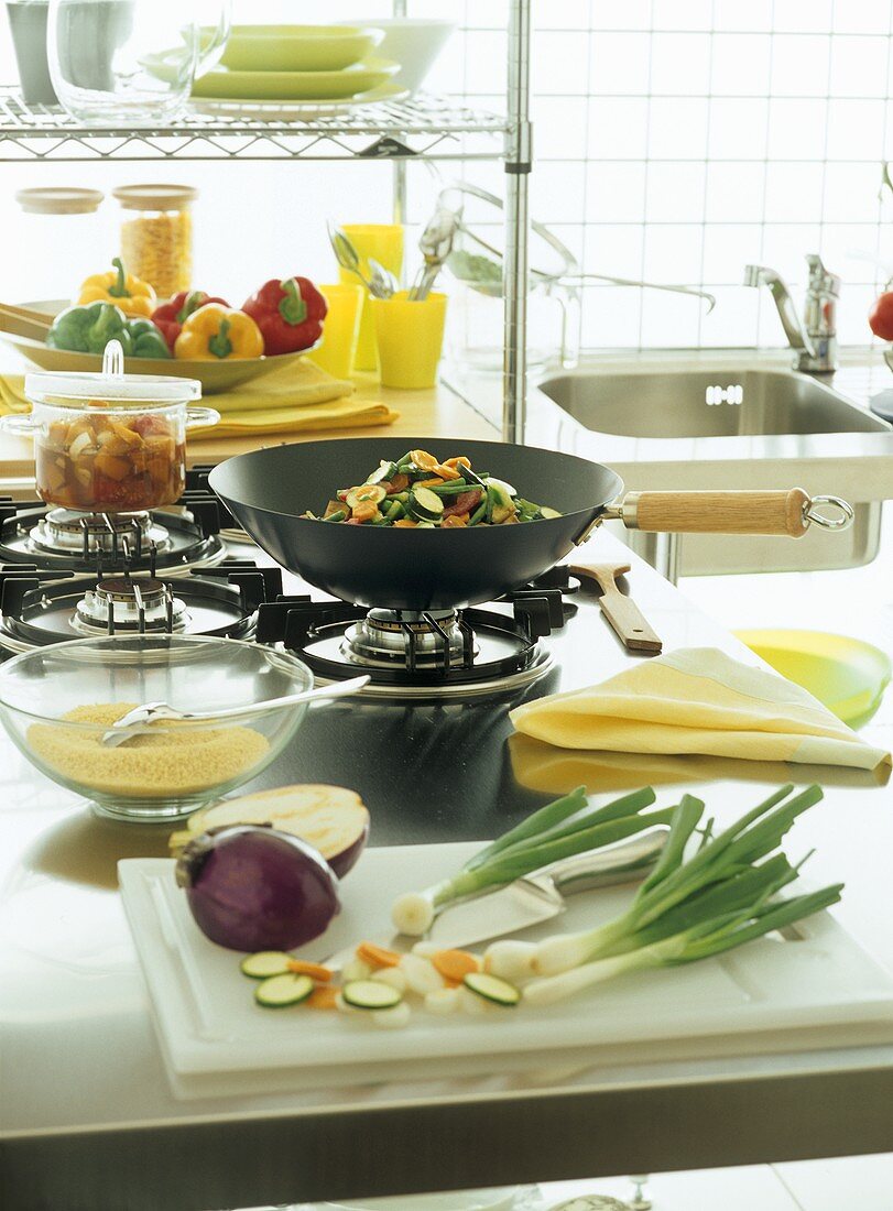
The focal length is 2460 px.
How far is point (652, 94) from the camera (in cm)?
371.7
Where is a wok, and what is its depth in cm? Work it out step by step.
Location: (467, 548)
Edges: (233, 515), (849, 515)
Span in pixels = 849 − 233 = 616 px
True span ≈ 47.1 cm
Distance = focal length × true span ÷ span in pixels = 2460 × 47.1 ÷ 616 = 188.1 cm
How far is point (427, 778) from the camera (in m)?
1.69
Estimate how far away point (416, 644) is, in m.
1.91
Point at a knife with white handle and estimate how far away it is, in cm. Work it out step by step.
Location: (531, 895)
Edges: (333, 968), (664, 844)
Span in pixels = √((664 − 333)² + (968 − 844)²) = 353 px
True span ≈ 20.9 cm
Distance = focal length × true span ÷ span in pixels = 2460 × 20.9 ÷ 353 = 145.6 cm
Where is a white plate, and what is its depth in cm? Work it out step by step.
Location: (296, 106)
Edges: (192, 110), (407, 96)
Span in pixels = √((407 − 192)² + (110 − 96)²) = 215 px
True span ≈ 26.1 cm
Distance = focal length × true span ÷ span in pixels = 2460 × 26.1 ÷ 215 = 298.6 cm
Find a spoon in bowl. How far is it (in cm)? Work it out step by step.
Location: (228, 712)
Edges: (105, 734), (369, 680)
Span in pixels = √((369 − 105)² + (734 − 680)²) = 269 px
True span ≈ 17.4 cm
Distance = focal length × true span ÷ span in pixels = 2460 × 17.4 ÷ 269 = 159.1 cm
